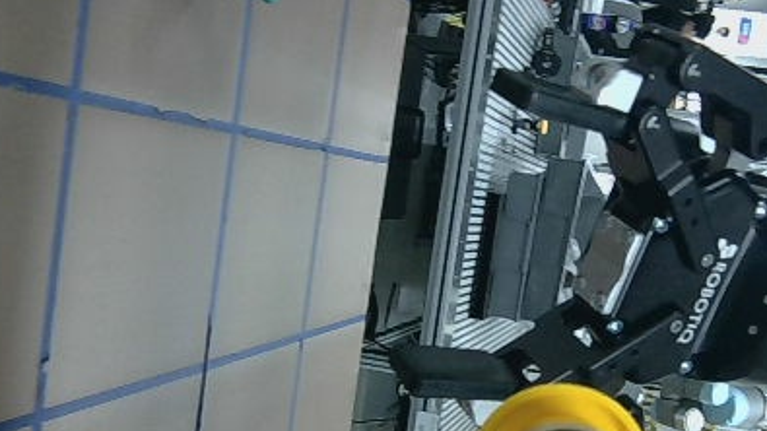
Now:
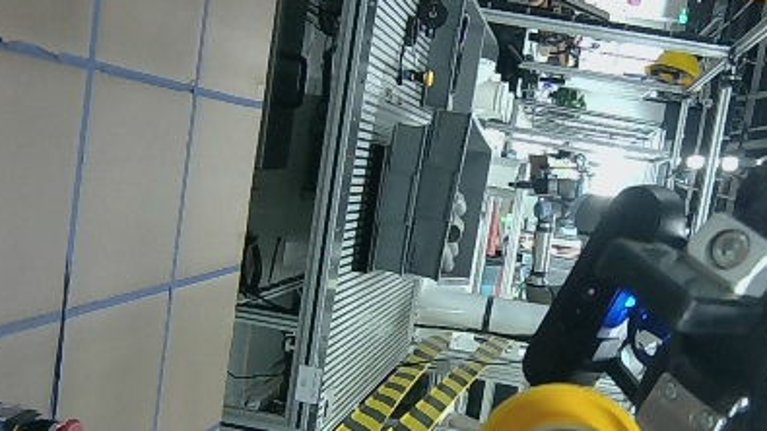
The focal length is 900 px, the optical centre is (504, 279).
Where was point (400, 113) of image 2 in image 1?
[516, 162]
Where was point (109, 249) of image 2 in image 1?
[248, 303]
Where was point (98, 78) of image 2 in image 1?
[240, 141]
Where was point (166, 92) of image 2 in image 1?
[300, 151]
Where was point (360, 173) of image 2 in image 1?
[476, 222]
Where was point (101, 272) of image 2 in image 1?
[240, 325]
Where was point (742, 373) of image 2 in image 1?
moved
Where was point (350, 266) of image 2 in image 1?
[467, 313]
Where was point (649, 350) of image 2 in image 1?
moved
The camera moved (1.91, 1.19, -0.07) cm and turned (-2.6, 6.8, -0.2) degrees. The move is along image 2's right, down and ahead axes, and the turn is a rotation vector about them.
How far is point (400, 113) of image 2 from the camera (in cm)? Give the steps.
Same point in image 1: (516, 162)
Lens distortion: small
Corrected for the turn = (516, 162) rotated by (2.6, -6.8, 0.2) degrees = (409, 119)
Disparity in x = 409 − 400 = 9 px, too small to triangulate
Estimated depth ≈ 229.2 cm
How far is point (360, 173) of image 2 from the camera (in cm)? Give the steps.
Same point in image 1: (476, 222)
Lens distortion: small
Corrected for the turn = (476, 222) rotated by (2.6, -6.8, 0.2) degrees = (368, 180)
Disparity in x = 368 − 360 = 8 px, too small to triangulate
Estimated depth ≈ 199.6 cm
